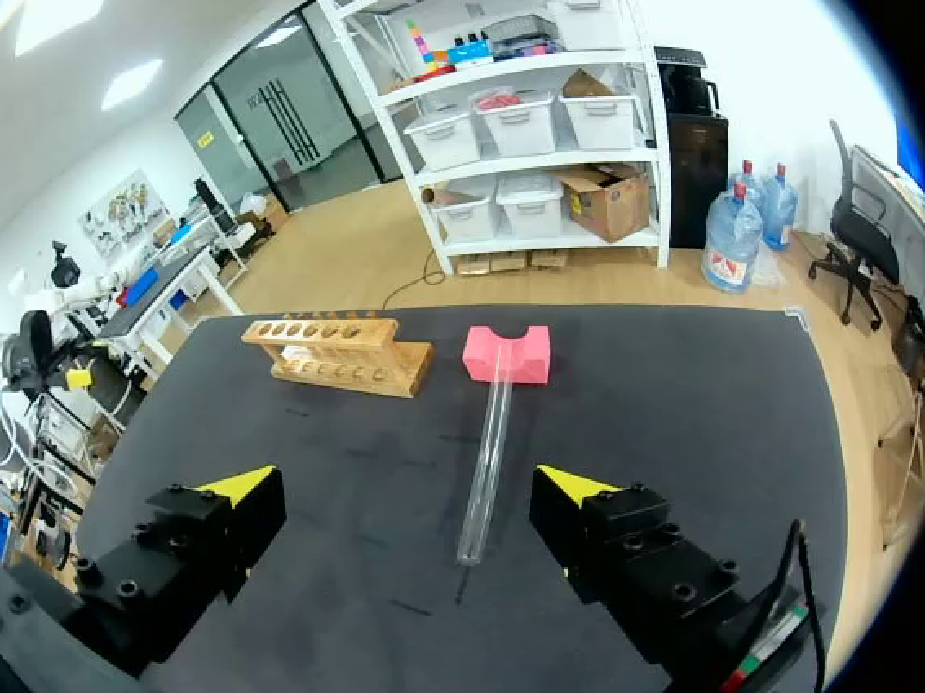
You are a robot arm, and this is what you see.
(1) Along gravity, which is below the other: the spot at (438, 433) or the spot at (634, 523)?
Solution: The spot at (438, 433)
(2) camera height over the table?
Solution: About 28.1 centimeters
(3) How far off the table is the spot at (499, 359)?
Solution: About 2.7 centimeters
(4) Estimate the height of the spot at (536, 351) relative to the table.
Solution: About 3.9 centimeters
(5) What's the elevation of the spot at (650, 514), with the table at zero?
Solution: About 19.5 centimeters
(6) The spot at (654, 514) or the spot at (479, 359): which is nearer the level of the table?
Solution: The spot at (479, 359)
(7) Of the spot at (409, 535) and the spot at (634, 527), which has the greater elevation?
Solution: The spot at (634, 527)
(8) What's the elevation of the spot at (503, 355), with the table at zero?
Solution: About 2.5 centimeters
